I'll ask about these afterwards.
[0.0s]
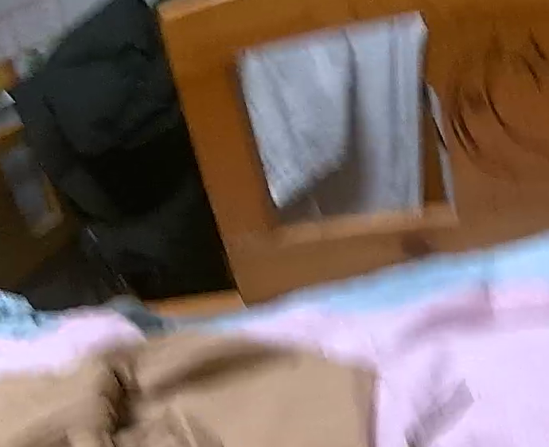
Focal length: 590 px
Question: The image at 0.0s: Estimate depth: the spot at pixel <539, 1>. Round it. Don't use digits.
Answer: thirty-six centimetres

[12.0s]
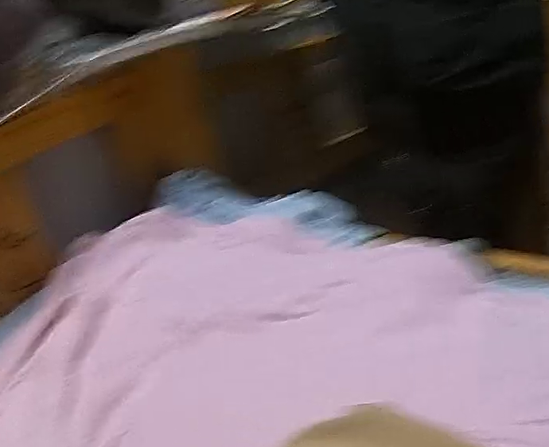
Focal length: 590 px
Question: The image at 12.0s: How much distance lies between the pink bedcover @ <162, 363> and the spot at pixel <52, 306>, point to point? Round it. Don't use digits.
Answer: twenty centimetres

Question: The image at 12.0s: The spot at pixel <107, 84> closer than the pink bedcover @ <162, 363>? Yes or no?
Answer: no

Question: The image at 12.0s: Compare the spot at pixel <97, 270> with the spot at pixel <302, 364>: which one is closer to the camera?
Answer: the spot at pixel <302, 364>

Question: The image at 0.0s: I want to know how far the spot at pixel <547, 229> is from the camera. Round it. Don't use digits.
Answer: forty-one centimetres

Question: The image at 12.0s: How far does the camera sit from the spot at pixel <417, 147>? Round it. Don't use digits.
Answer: eighty-eight centimetres

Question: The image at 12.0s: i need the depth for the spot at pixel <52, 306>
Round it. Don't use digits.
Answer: sixty-one centimetres

